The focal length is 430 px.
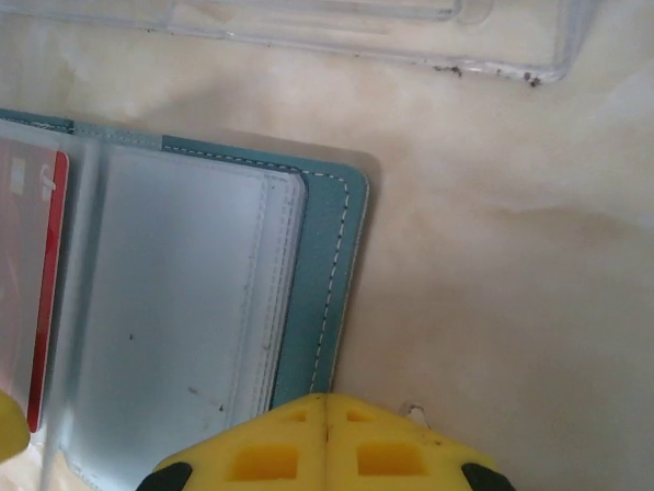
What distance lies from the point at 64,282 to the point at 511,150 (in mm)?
121

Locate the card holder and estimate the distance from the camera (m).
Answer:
(331, 282), 0.089 m

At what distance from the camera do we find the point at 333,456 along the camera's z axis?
0.065 metres

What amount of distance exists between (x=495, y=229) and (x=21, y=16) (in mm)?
174

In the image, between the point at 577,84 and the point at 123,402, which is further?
the point at 123,402

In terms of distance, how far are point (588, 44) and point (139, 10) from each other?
115mm

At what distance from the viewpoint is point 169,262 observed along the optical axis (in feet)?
0.337

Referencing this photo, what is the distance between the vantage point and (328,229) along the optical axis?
88mm

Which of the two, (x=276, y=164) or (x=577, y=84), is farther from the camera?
(x=276, y=164)

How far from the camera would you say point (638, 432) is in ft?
0.225

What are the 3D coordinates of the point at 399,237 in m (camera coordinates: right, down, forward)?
(0.015, -0.002, 0.087)

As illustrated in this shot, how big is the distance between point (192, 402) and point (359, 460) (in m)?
0.047

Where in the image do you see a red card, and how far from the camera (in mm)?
(49,271), 125 mm

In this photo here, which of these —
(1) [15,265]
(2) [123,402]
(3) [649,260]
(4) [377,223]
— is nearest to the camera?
(3) [649,260]

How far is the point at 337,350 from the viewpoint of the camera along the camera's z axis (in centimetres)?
9.3

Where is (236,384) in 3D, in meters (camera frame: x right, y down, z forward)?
(-0.020, 0.030, 0.093)

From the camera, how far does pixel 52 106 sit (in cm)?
14.3

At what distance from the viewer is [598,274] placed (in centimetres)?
7.1

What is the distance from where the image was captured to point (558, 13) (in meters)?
0.074
